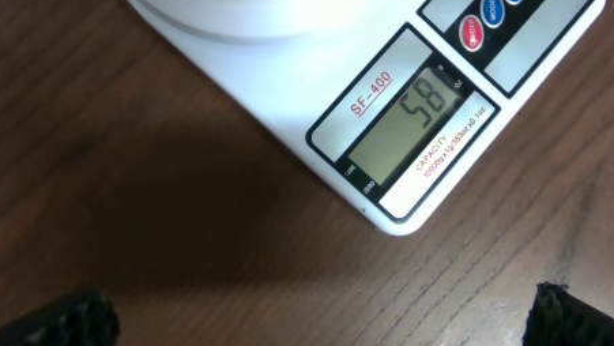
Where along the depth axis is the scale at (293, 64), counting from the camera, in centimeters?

It's roughly 18 centimeters from the lens.

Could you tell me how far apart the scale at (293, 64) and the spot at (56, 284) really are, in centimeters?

Roughly 13 centimeters in a straight line.

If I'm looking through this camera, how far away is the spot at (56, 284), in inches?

7 inches from the camera.

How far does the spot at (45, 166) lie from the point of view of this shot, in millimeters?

Approximately 195 millimeters.

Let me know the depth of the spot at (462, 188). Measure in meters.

Around 0.19 meters.

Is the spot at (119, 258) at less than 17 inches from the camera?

Yes

